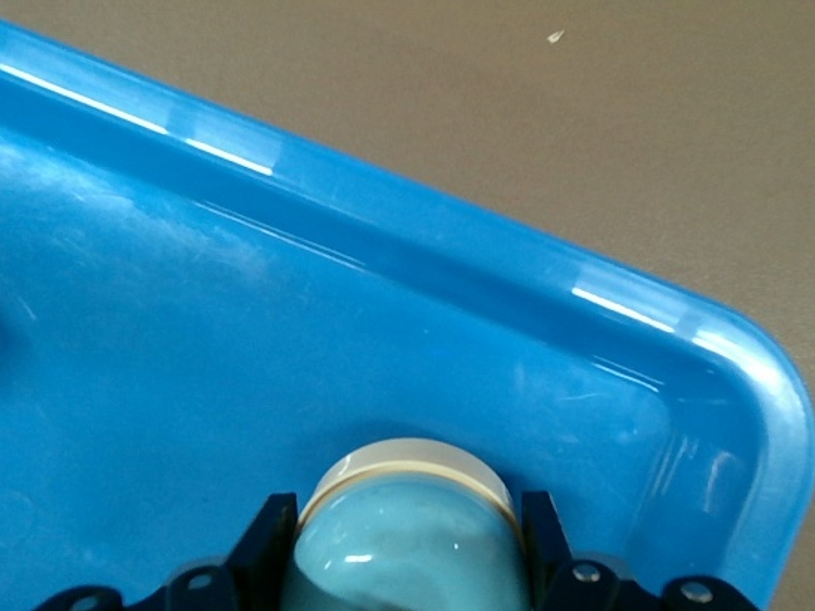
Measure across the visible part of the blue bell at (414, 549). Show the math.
Real size ≈ 5.2 cm
Edges: (294, 549), (525, 549)
Size in the image = 525 − 294 = 231 px
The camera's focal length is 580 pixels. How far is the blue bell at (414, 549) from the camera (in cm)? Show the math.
Depth = focal length × real size ÷ size in the image = 580 × 5.2 ÷ 231 = 13.1 cm
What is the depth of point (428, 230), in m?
0.136
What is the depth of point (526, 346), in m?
0.165
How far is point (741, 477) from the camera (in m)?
0.139
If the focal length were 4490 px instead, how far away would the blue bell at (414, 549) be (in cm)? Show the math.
Depth = focal length × real size ÷ size in the image = 4490 × 5.2 ÷ 231 = 101.1 cm
